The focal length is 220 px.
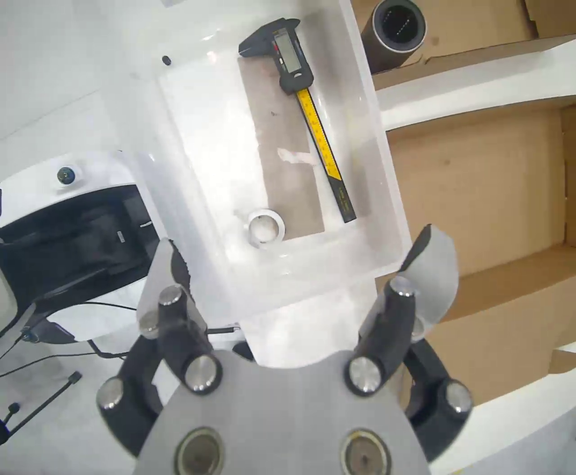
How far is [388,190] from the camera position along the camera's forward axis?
0.177 meters

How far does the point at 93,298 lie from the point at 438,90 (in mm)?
967

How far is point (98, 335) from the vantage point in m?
0.687

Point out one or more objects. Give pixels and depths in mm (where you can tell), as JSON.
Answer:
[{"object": "pale metal ring", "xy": [264, 227]}, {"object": "digital caliper", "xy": [314, 126], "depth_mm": 242}, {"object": "black cable tie", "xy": [46, 404]}]

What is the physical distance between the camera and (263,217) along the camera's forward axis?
0.266 m

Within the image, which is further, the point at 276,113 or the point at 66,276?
the point at 66,276

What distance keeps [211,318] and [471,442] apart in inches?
22.86

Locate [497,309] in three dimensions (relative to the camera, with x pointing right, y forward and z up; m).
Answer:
(0.242, 0.236, -0.093)

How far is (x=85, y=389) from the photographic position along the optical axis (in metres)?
1.058

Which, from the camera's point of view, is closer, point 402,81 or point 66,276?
point 402,81

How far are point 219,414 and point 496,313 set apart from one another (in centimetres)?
32.7

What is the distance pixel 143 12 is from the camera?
188 millimetres

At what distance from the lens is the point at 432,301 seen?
8.3cm

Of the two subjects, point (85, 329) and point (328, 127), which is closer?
point (328, 127)

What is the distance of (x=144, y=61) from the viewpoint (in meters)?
0.225

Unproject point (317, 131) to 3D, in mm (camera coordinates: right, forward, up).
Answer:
(34, 243, 111)

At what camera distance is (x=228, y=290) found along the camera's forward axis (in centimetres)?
28.5

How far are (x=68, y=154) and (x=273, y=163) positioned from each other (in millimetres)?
738
